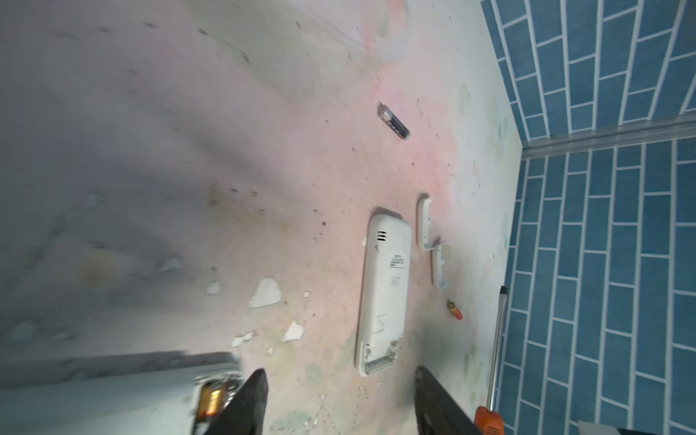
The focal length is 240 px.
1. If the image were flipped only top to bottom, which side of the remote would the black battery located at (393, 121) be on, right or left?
right
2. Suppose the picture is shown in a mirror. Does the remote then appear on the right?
yes
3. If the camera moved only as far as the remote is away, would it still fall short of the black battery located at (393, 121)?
yes
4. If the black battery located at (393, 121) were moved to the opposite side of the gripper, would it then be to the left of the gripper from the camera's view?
yes
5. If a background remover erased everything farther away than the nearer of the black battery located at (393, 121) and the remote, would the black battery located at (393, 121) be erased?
yes
